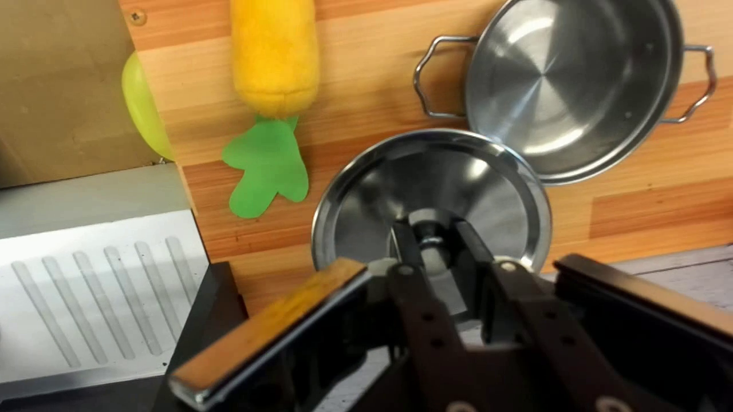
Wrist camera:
the point at column 296, row 16 or the sink at column 92, row 197 nearer camera ... the point at column 296, row 16
measured depth of the open pot at column 564, row 86 ... 21 cm
distance from the sink at column 92, row 197 to the point at column 507, row 130 ... 27 cm
farther one between the carrot at column 275, row 57 and the table at column 372, row 103 ... the table
